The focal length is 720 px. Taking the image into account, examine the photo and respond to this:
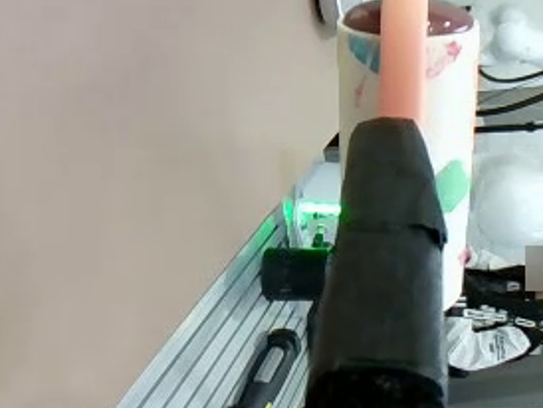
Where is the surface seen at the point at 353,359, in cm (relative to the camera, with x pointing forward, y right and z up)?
(8.9, 1.0, -2.0)

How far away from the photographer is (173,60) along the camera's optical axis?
490 mm

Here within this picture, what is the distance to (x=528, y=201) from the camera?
1004 mm

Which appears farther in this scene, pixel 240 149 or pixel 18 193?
pixel 240 149

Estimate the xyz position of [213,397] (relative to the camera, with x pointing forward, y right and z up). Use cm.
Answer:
(84.4, -7.2, -23.2)

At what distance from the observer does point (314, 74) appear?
79.5 cm

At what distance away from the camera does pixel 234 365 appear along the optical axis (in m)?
0.908

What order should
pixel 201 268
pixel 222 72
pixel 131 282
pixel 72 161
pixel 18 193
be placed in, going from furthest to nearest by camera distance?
pixel 222 72 → pixel 201 268 → pixel 131 282 → pixel 72 161 → pixel 18 193

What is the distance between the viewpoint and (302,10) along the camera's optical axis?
762mm

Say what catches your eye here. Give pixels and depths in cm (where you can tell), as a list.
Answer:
- black sleeve (381, 284): 10.2 cm
- white printed cup (407, 68)

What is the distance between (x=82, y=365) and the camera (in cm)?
37.5

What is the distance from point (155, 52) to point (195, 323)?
0.425 meters

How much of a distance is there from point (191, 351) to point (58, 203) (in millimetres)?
471

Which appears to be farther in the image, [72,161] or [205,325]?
[205,325]

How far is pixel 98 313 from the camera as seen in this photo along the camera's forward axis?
0.392m

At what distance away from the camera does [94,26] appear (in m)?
0.396

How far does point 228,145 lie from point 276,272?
1.583 ft

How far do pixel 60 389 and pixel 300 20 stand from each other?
20.50 inches
